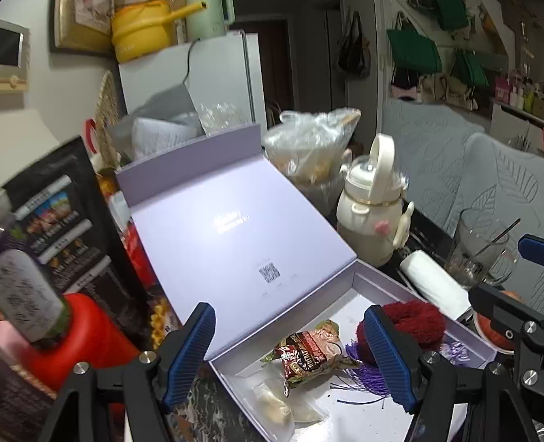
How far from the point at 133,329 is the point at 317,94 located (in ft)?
11.032

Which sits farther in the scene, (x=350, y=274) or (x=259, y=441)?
(x=350, y=274)

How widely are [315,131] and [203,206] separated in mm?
218

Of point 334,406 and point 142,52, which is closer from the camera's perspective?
point 334,406

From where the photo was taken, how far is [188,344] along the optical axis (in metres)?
0.081

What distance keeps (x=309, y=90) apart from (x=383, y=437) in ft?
11.889

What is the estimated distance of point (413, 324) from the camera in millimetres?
190

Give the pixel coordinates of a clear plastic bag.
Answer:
[283, 406]

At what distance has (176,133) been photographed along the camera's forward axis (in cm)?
39.6

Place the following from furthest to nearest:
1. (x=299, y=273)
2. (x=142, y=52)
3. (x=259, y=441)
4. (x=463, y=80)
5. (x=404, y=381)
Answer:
(x=463, y=80), (x=142, y=52), (x=299, y=273), (x=259, y=441), (x=404, y=381)

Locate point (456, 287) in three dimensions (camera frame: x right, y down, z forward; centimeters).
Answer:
(25.3, 8.8, 26.4)

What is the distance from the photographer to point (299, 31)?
2752 millimetres

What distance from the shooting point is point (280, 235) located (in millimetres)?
306

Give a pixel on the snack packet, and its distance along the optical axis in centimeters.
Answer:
(308,357), 21.1 centimeters

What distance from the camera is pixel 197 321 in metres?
0.095

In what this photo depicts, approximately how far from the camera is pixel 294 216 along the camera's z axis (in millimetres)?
328

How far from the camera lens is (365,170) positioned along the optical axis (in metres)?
0.296

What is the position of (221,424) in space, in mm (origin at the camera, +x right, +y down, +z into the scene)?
(-58, 214, 195)

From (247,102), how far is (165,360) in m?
0.921

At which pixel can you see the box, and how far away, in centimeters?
(373,278), 29.1 centimeters
